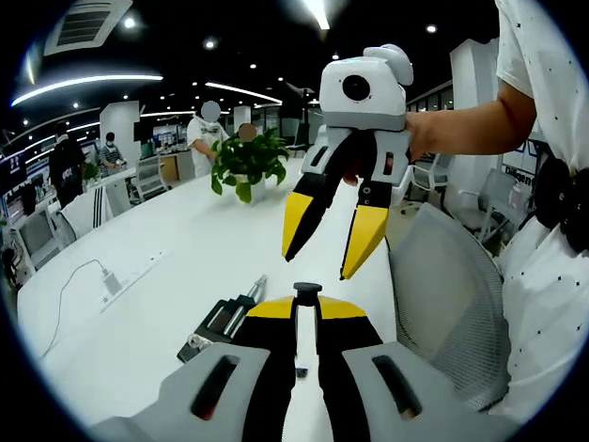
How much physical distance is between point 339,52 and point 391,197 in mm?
4860

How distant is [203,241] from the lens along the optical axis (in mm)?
552

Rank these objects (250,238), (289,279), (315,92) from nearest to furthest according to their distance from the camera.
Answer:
(289,279) < (250,238) < (315,92)

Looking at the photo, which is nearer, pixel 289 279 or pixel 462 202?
pixel 289 279

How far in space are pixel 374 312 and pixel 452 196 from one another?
2378mm

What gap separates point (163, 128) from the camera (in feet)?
16.28

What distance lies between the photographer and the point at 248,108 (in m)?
5.64

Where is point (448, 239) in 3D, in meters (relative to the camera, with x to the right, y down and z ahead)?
(0.284, 0.037, 0.286)

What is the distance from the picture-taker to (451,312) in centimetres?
20.7

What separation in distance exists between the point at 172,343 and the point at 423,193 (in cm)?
324.4

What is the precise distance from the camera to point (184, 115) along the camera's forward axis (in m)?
5.21

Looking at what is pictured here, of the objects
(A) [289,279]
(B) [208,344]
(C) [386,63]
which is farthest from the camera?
(A) [289,279]

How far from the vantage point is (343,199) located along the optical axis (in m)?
0.84

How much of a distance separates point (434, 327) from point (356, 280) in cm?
19.8

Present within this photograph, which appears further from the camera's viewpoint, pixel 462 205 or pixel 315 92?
pixel 315 92

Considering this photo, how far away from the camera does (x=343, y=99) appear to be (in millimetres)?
134

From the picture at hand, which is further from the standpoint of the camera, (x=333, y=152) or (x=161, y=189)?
(x=161, y=189)

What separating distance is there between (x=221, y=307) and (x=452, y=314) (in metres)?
0.39

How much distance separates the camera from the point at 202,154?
59.01 inches

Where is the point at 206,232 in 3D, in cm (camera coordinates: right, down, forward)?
(-28.6, 4.0, 59.8)

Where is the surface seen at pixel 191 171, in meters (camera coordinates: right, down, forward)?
(-2.599, -1.206, 4.388)

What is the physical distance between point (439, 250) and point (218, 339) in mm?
397

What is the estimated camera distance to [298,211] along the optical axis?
144 mm
